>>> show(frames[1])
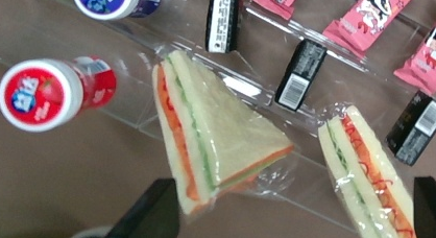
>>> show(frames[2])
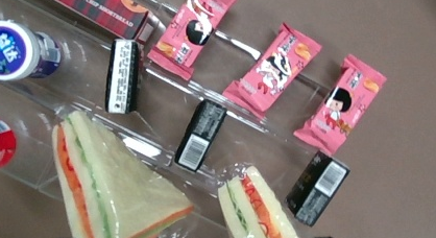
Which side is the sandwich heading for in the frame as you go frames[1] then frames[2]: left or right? left
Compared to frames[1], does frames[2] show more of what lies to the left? no
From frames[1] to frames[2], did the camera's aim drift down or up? up
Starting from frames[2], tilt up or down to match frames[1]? down
